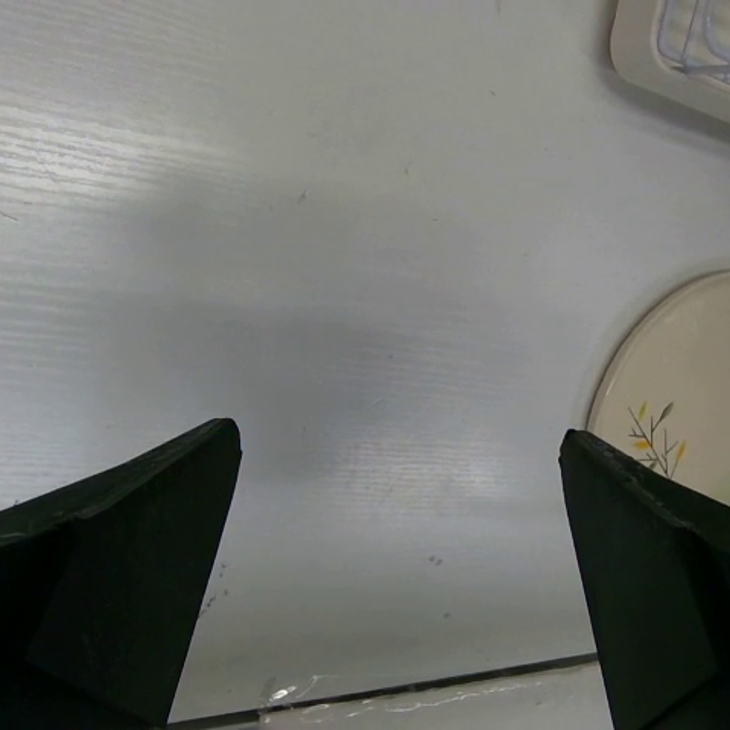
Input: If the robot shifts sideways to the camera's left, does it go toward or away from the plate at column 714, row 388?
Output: away from
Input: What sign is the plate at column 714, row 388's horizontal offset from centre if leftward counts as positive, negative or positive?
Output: negative
